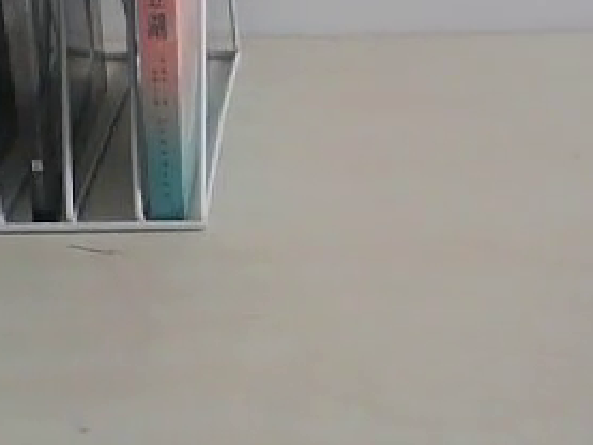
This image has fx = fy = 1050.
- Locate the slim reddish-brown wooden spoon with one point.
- no slim reddish-brown wooden spoon in this image
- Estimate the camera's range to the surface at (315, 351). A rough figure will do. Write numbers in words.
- forty centimetres
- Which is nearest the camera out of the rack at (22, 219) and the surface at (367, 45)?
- the rack at (22, 219)
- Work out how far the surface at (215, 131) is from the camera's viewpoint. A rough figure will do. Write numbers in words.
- fifty-six centimetres
